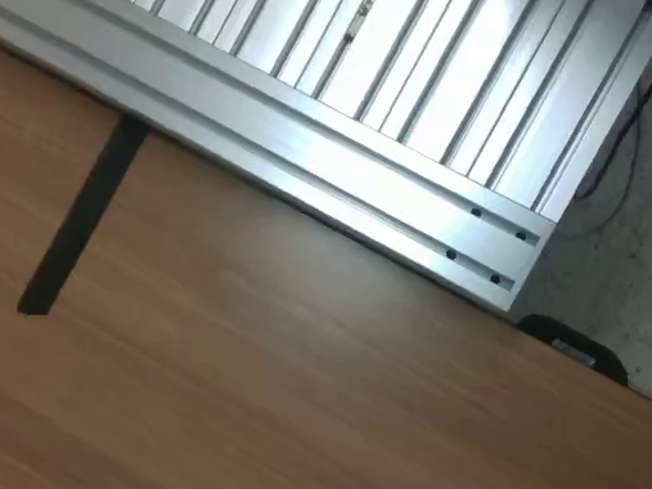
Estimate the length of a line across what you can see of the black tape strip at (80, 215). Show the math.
Physical span ≈ 2.2 cm
Edges: (70, 210), (97, 225)
Span in the image = sqrt((97 - 70)^2 + (225 - 210)^2) = 31 px
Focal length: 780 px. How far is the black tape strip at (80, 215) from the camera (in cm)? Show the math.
Distance = focal length * physical span / span in the image = 780 * 2.2 / 31 = 55.4 cm
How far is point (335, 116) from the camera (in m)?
0.48
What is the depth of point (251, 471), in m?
0.53
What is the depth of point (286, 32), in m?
0.51
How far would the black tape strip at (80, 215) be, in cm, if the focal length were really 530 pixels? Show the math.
Distance = focal length * physical span / span in the image = 530 * 2.2 / 31 = 37.6 cm
